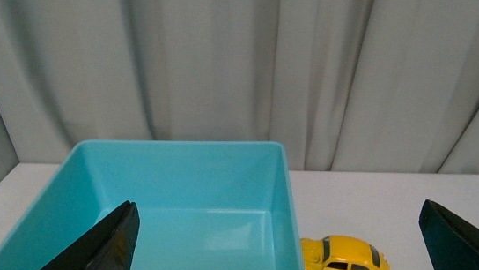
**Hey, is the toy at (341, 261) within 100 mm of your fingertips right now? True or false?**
False.

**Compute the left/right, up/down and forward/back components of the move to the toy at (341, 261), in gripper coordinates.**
89 mm to the right, then 215 mm down, then 157 mm forward.

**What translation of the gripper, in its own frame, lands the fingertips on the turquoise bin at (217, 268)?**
35 mm to the left, then 251 mm down, then 178 mm forward.

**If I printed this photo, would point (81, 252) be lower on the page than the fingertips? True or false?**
True.

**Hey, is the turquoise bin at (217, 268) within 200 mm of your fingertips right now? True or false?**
False.

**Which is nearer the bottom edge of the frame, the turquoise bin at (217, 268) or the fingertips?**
The turquoise bin at (217, 268).

